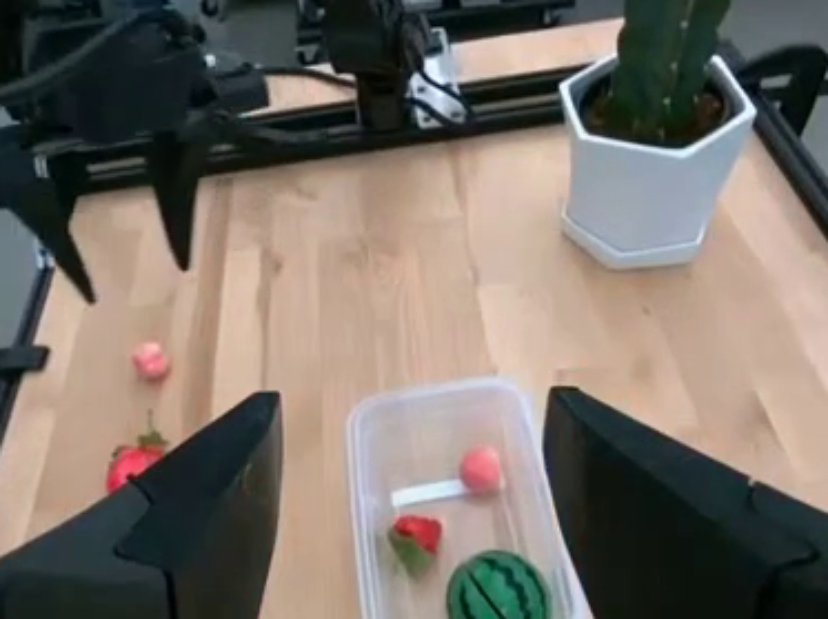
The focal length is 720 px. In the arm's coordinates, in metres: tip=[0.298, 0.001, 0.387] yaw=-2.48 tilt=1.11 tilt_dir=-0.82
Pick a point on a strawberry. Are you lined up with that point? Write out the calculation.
Strawberry: at (411, 540)
Where the gripper would land if lowered straight down: below the image
Error right in the image ~ -0.031 m
Error up in the image ~ 0.141 m
Image right, in the arm's axes = (cos(yaw), sin(yaw)) = (cos(-2.48), sin(-2.48)) = (-0.789, -0.614)
Image up, in the arm's axes = (-sin(yaw), cos(yaw)) = (0.614, -0.789)
Move = error right * image right + error up * image up = -0.031 * (-0.789, -0.614) + 0.141 * (0.614, -0.789) = (0.111, -0.092) m
New position = tip + move = (0.298, 0.001) + (0.111, -0.092) = (0.409, -0.091) m
Length of the move = sqrt(0.111**2 + (-0.092)**2) = 0.144 m
Lined up (within 0.02 m)? 0.144 >= 0.02, so no
